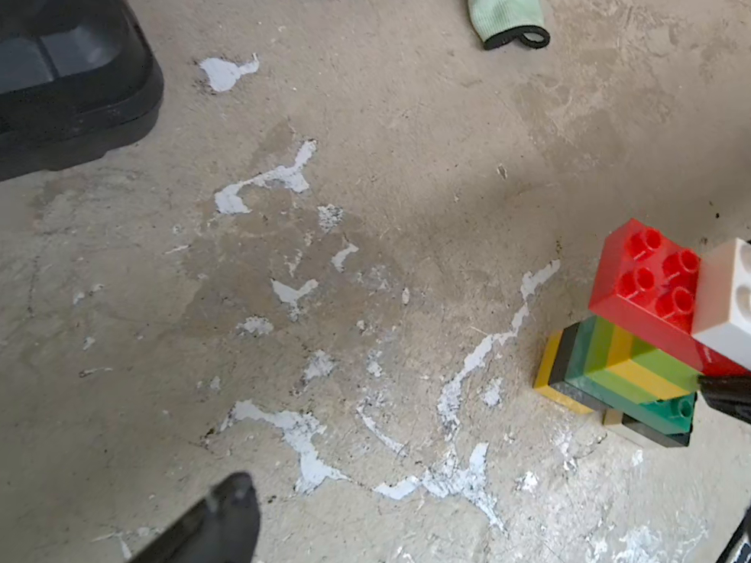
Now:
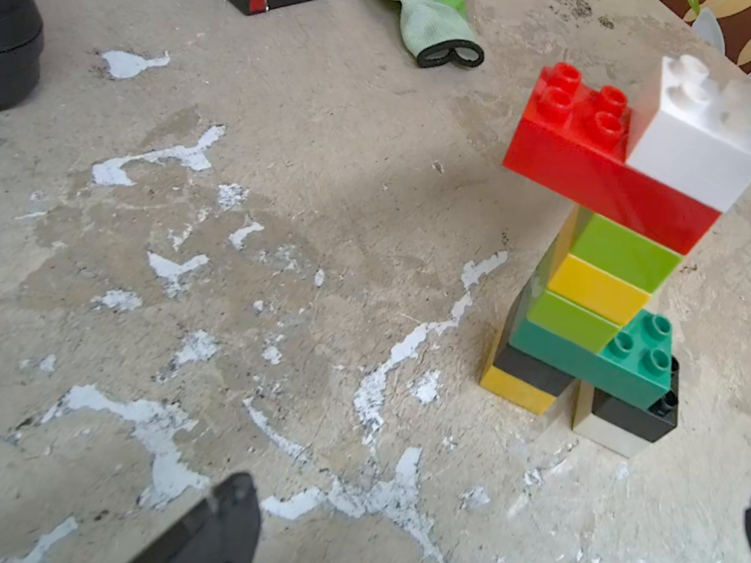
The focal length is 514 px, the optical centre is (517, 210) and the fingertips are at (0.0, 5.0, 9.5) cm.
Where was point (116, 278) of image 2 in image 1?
[251, 305]
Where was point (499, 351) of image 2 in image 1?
[551, 372]
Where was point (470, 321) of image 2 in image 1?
[526, 332]
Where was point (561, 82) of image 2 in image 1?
[643, 246]
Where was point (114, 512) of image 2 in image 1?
[280, 496]
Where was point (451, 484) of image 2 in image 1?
[509, 471]
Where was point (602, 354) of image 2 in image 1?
[638, 405]
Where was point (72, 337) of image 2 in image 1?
[228, 360]
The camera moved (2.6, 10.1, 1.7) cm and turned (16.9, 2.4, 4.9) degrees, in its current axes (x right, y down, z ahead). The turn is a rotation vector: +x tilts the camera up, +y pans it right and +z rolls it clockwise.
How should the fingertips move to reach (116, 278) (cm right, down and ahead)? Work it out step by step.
Match in image 1: (251, 305)
Lens distortion: small
Corrected for the turn = (251, 305) rotated by (-16.9, -2.4, -4.9) degrees = (207, 509)
Parallax in y = 509 - 278 = 231 px
Pixels from centre = 509 - 210 = 299 px
Depth = (focal length * move down - pixels from centre * move ahead) / parallax = (514 * 10.1 - 299 * 1.7) / 231 = (5191.4 - 508.3) / 231 = 4683.1 / 231 = 20.3 cm
Right of the camera ≈ -15.9 cm
Down from the camera ≈ 2.5 cm
From the fingertips = (right, down, depth) - fingertips = (-15.9, 2.5, 20.3) - (0.0, 5.0, 9.5) = (-15.9, -2.5, 10.8) cm
Between the fingers? no
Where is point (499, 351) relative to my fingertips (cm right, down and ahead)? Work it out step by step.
Match in image 1: (551, 372)
Lens distortion: small
Corrected for the turn = (551, 372) rotated by (-16.9, -2.4, -4.9) degrees = (556, 558)
Parallax in y = 558 - 351 = 207 px
Pixels from centre = 558 - 210 = 348 px
Depth = (focal length * move down - pixels from centre * move ahead) / parallax = (514 * 10.1 - 348 * 1.7) / 207 = (5191.4 - 591.6) / 207 = 4599.8 / 207 = 22.2 cm
Right of the camera ≈ -0.8 cm
Down from the camera ≈ 5.7 cm
From the fingertips = (right, down, depth) - fingertips = (-0.8, 5.7, 22.2) - (0.0, 5.0, 9.5) = (-0.8, 0.7, 12.7) cm
Between the fingers? no
